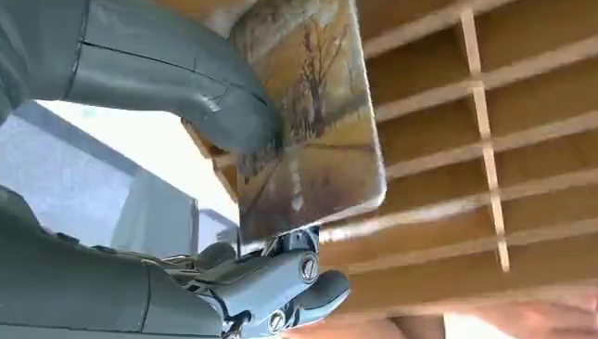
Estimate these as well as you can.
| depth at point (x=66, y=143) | 1517 millimetres |
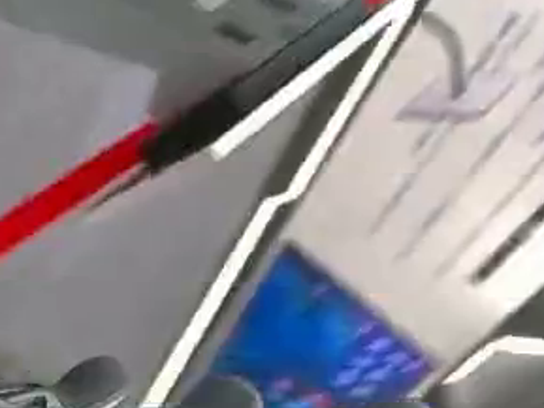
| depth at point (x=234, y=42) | 989 millimetres |
